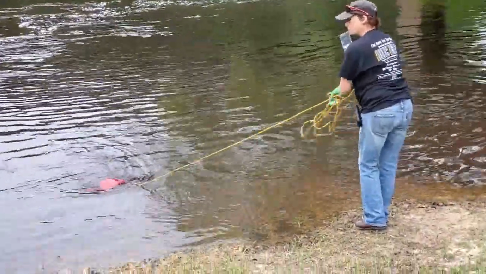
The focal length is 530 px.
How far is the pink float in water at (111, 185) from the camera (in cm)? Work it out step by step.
Opposite edges: (99, 187), (124, 180)
True size ≈ 31.7 cm
Size in the image = sqrt((124 - 99)^2 + (187 - 180)^2) = 26 px
Distance = focal length * true size / size in the image = 530 * 31.7 / 26 = 646.2 cm
